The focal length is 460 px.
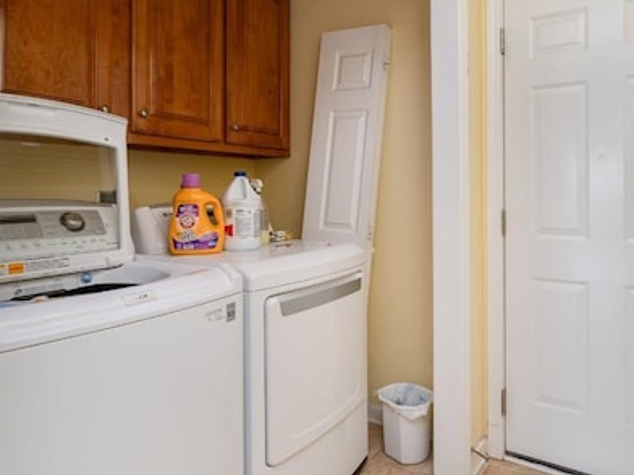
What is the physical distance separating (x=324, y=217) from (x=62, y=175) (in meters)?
1.12

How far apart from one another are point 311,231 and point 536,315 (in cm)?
114

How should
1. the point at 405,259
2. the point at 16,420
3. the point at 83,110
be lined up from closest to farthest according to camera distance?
the point at 16,420 < the point at 83,110 < the point at 405,259

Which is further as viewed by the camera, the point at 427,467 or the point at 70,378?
the point at 427,467

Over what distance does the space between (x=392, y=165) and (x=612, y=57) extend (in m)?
1.04

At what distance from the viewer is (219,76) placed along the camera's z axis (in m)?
2.08

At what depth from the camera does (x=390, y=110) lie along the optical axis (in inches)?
88.4

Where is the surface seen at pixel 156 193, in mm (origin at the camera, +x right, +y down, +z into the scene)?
(-743, -218, 2289)

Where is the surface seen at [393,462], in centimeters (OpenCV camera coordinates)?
(34, 97, 204)

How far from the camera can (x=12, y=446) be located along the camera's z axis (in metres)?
1.00

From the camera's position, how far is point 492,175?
1911 mm

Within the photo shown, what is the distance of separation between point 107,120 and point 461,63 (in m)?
1.28

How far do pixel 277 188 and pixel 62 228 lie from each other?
4.31 feet

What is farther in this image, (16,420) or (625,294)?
(625,294)

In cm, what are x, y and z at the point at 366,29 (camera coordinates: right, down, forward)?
(25, -104, 224)

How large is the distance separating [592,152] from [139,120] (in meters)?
1.74

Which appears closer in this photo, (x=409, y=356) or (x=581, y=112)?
(x=581, y=112)

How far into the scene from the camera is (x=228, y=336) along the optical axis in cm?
140

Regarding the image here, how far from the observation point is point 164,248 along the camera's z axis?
191cm

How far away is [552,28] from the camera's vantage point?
174cm

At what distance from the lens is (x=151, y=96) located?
72.2 inches

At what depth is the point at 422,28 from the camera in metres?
2.13

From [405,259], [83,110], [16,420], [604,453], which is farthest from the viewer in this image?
[405,259]
